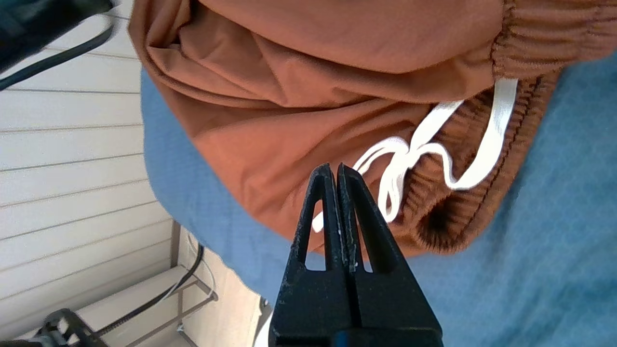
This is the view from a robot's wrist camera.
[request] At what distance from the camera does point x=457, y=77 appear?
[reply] Its depth is about 7.1 in.
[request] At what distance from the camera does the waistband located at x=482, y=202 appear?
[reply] Its depth is about 7.6 in.
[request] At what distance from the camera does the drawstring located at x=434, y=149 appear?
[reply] Its depth is about 7.5 in.
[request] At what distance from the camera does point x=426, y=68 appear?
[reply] Its depth is about 7.4 in.
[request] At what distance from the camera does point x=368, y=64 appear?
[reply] Its depth is about 7.8 in.
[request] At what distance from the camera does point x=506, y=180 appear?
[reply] Its depth is about 7.3 in.
